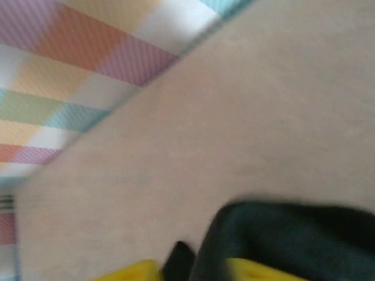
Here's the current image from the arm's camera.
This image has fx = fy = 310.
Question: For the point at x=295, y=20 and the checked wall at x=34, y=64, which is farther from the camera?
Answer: checked wall at x=34, y=64

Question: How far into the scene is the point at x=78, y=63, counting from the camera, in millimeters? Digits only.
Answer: 424

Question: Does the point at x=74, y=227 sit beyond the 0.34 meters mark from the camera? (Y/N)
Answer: Y

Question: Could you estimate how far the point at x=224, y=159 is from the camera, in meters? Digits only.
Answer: 0.373

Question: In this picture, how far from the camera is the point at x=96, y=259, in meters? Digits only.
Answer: 0.531

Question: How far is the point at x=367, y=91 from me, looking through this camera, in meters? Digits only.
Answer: 0.278

